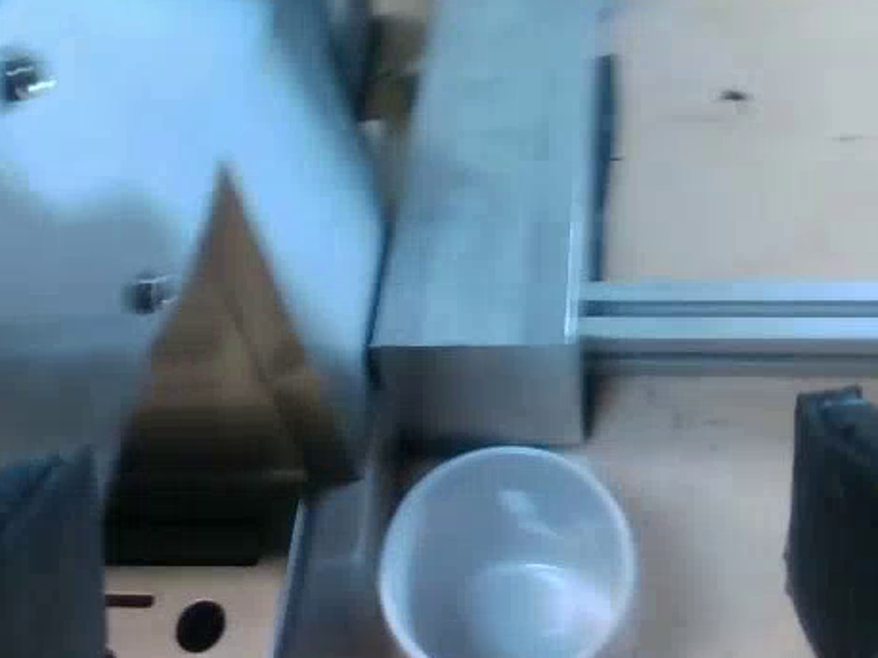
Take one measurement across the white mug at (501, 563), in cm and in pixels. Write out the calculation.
Real span ≈ 8.2 cm
Edges: (381, 563), (637, 563)
Span in pixels = 637 − 381 = 256 px
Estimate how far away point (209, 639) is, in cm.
41.6
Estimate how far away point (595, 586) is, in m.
0.40
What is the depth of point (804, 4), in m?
0.63
